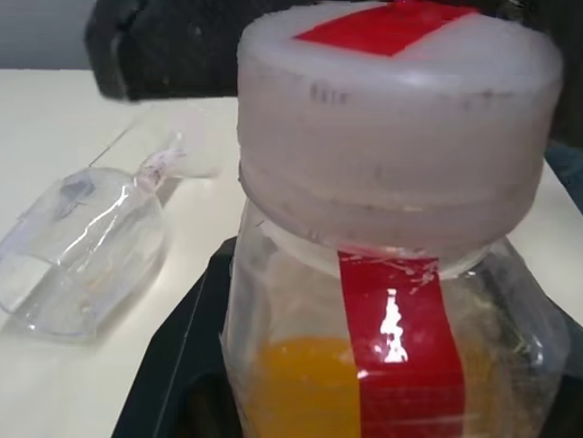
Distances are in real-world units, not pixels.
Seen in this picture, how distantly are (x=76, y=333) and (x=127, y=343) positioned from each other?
0.03 meters

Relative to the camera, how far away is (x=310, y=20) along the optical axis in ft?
0.20

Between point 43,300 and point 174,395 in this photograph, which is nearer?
point 174,395

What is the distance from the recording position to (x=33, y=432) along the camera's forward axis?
0.20 metres

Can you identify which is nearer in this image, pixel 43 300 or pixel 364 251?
pixel 364 251

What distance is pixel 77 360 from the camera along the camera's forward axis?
236mm

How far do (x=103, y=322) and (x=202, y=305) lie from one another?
21.3cm

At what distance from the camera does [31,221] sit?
0.23m

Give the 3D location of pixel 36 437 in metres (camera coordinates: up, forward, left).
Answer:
(-0.096, 0.203, 0.112)

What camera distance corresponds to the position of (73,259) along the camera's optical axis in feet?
0.78

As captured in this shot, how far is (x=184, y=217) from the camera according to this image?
32.9cm

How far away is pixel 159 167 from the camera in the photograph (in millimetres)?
354

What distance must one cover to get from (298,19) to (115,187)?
22.2cm

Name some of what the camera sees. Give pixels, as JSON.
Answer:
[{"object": "wine glass", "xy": [76, 258]}]

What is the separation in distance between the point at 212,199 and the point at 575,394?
0.997 ft

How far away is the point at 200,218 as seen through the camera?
12.86 inches

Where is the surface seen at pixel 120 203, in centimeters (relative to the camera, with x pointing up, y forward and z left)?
(0.9, 25.7, 9.6)
